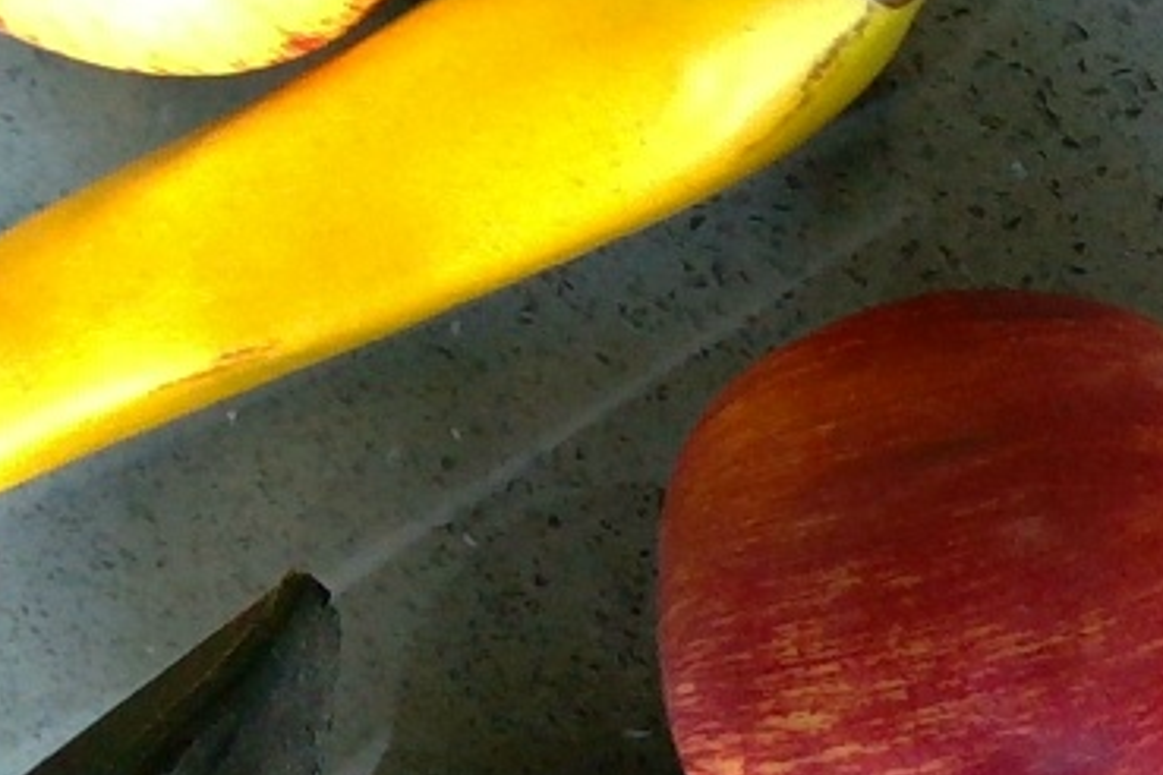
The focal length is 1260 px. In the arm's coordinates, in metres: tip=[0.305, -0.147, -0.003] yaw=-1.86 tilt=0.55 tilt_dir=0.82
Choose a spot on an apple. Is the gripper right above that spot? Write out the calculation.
Apple: pixel (1006, 644)
Where the gripper would land: (857, 593)
Error right in the image ~ 0.013 m
Error up in the image ~ -0.001 m
Image right, in the arm's axes = (cos(yaw), sin(yaw)) = (cos(-1.86), sin(-1.86)) = (-0.285, -0.958)
Image up, in the arm's axes = (-sin(yaw), cos(yaw)) = (0.958, -0.285)
Move = error right * image right + error up * image up = 0.013 * (-0.285, -0.958) + (-0.001) * (0.958, -0.285) = (-0.005, -0.012) m
New position = tip + move = (0.305, -0.147) + (-0.005, -0.012) = (0.300, -0.159) m
Distance to move = sqrt((-0.005)**2 + (-0.012)**2) = 0.013 m
Lined up (within 0.02 m)? 0.013 < 0.02, so yes
